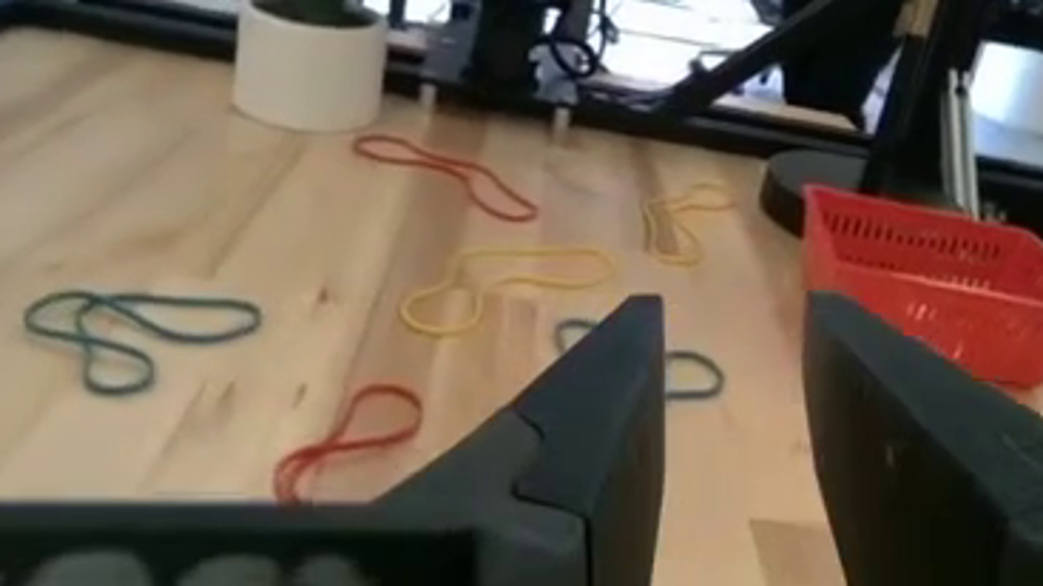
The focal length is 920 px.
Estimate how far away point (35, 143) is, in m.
0.524
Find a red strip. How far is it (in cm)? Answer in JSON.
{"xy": [404, 152], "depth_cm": 63.2}
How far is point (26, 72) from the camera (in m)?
0.617
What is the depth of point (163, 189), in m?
0.508
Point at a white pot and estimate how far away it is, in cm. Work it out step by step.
Position in the image: (308, 66)
Edges: (237, 55), (381, 73)
Size in pixels = sqrt((381 - 237)^2 + (73 - 55)^2) = 145 px
True size ≈ 9.4 cm
Distance from the camera = focal length * true size / size in pixels = 920 * 9.4 / 145 = 59.6 cm
